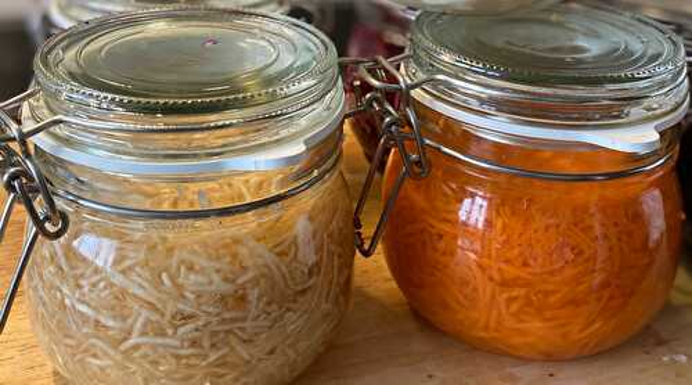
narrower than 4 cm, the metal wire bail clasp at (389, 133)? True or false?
true
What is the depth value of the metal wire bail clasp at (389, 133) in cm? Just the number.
41.1
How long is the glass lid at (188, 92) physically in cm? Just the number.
9.6
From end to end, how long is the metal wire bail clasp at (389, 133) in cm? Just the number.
6.6
